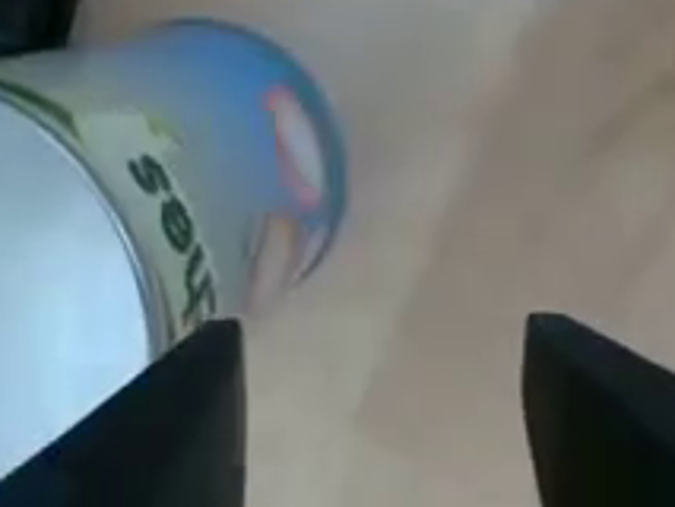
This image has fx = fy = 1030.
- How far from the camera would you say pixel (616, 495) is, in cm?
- 8.5 centimetres.
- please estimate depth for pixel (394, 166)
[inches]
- 8.3 inches.
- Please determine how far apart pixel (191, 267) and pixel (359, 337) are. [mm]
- 91 millimetres.
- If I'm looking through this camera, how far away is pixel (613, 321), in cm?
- 20.7 centimetres.
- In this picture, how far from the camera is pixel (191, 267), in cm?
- 13.6 centimetres.
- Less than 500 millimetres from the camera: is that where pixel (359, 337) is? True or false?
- True.
